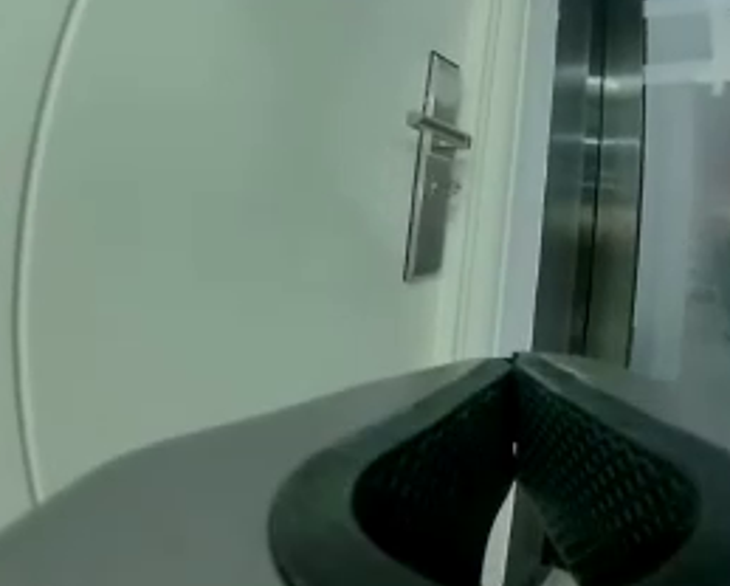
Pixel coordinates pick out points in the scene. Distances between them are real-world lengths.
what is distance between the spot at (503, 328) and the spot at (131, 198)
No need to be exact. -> 0.61 m
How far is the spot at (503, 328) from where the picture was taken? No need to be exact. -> 0.76 m
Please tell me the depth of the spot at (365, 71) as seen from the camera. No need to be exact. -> 0.47 m
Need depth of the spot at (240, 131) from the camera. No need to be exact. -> 0.39 m
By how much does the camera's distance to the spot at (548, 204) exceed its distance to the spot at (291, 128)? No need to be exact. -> 0.39 m
